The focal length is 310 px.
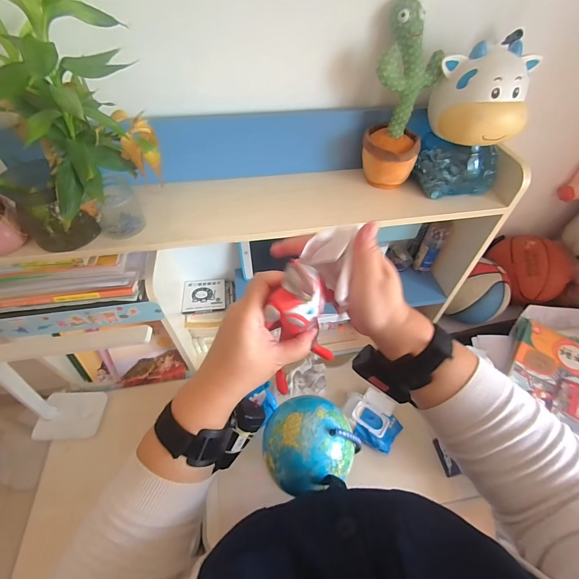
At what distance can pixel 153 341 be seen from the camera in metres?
0.904

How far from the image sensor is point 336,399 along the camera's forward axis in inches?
36.60

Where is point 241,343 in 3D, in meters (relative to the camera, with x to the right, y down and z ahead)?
(-0.042, 0.047, 0.277)

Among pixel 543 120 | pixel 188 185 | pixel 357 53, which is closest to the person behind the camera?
pixel 357 53

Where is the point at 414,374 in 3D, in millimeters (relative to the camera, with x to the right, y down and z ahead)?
(122, 81, 301)

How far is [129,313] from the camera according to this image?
723mm

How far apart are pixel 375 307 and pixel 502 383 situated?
13.9 cm

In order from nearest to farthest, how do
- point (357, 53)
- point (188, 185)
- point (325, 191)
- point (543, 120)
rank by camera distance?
point (357, 53), point (188, 185), point (325, 191), point (543, 120)

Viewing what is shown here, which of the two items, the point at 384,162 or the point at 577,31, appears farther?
the point at 577,31

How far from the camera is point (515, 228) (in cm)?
118.0

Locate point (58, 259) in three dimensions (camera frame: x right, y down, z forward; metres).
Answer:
(-0.421, -0.056, 0.570)

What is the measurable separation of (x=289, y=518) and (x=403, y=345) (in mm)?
180

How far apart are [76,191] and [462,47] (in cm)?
74.8

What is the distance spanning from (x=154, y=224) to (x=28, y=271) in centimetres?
24.0

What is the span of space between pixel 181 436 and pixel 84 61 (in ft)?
1.459

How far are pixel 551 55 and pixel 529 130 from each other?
0.202 m

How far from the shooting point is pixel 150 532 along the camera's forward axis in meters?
0.274

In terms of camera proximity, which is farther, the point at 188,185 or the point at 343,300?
the point at 188,185

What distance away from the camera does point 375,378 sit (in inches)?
13.70

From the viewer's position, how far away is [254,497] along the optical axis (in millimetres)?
849

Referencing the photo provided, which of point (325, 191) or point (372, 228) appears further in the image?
point (325, 191)

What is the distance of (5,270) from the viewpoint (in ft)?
1.922

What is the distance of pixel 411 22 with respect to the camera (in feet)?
1.644
